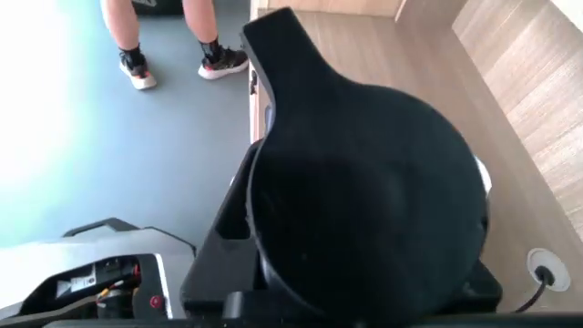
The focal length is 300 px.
Am I right that pixel column 193, row 200 is closer to the camera than pixel column 470, row 96, or not? no
Am I right that pixel column 121, row 169 is closer to the camera than pixel column 56, row 306, or not? no
Am I right that pixel column 479, row 150 is closer to the camera than pixel column 156, row 302, or not? yes
If you stretched a string from pixel column 479, row 150 straight to pixel column 470, row 96, how long would it be (inches)? A rough figure will do. Tell me briefly. About 6 inches apart.
What's the 3D distance pixel column 193, row 200 to pixel column 156, row 302 (inches)? A rough figure will do. Tell me briefly. Around 19 inches, point to point.
Estimate the distance that separates pixel column 56, row 306 and pixel column 25, row 158. Report lengths in inches. A rough figure will do. Tell me briefly. 28 inches
What's the distance to pixel column 25, row 158 from the camera position (inches)? A rough figure will do. Tell me briefly. 46 inches or so.
